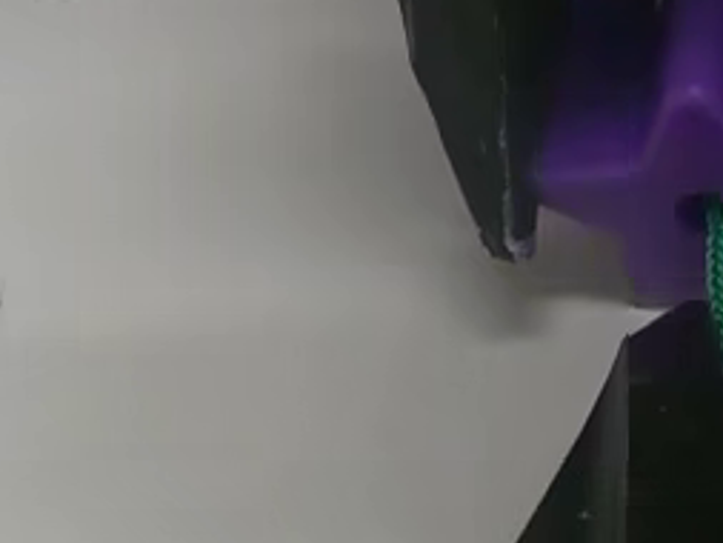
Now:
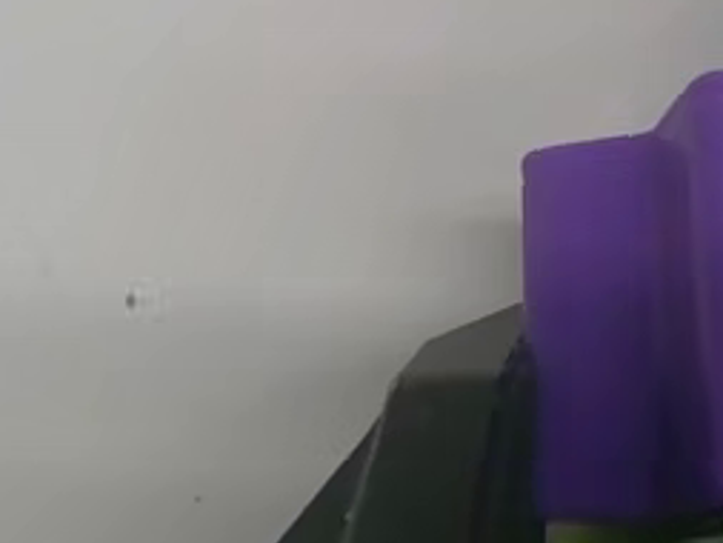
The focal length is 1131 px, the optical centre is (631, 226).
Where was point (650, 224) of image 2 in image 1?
moved
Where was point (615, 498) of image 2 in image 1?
moved
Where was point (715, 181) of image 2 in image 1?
moved
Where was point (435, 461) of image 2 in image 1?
on the gripper
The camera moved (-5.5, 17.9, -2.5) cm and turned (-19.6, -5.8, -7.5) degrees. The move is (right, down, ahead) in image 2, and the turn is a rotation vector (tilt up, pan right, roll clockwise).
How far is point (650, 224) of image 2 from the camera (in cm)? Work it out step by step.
Match in image 1: it moved, so can't triangulate
Depth by eye ≈ 8.5 cm
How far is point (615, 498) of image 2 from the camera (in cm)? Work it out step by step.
Match in image 1: it moved, so can't triangulate
Depth by eye ≈ 8.1 cm
